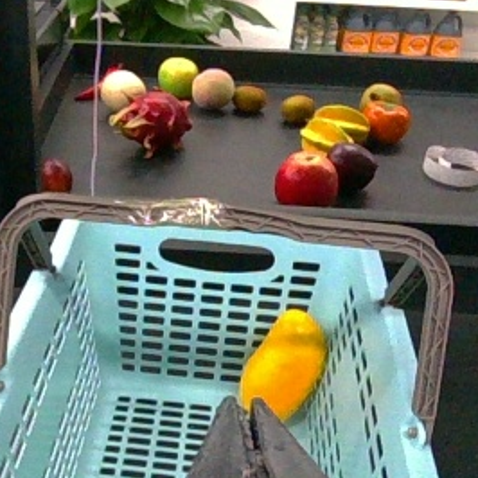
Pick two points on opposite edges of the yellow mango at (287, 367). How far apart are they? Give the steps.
Actual size ≈ 6.1 cm
Edges: (259, 349), (313, 385)
Size in the image = √((313 - 259)² + (385 - 349)²) = 65 px
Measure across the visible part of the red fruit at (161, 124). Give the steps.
Actual size ≈ 10.9 cm
Edges: (134, 99), (180, 143)
Size in the image = √((180 - 134)² + (143 - 99)²) = 64 px
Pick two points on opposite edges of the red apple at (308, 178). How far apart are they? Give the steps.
Actual size ≈ 9.5 cm
Edges: (275, 178), (338, 178)
Size in the image = 338 - 275 = 63 px
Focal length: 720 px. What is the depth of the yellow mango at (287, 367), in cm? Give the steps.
Depth = focal length × actual size / size in the image = 720 × 6.1 / 65 = 67.6 cm
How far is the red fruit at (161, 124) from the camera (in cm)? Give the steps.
Depth = focal length × actual size / size in the image = 720 × 10.9 / 64 = 122.6 cm
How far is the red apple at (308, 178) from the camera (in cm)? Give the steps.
Depth = focal length × actual size / size in the image = 720 × 9.5 / 63 = 108.6 cm
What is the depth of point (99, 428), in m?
0.715
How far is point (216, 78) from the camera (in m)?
1.432
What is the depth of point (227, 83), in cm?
143.4
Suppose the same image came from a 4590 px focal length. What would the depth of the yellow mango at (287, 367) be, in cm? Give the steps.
Depth = focal length × actual size / size in the image = 4590 × 6.1 / 65 = 430.8 cm
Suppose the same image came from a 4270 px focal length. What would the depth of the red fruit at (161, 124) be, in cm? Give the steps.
Depth = focal length × actual size / size in the image = 4270 × 10.9 / 64 = 727.2 cm
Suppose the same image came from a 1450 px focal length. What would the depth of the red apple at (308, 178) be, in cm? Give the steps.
Depth = focal length × actual size / size in the image = 1450 × 9.5 / 63 = 218.7 cm
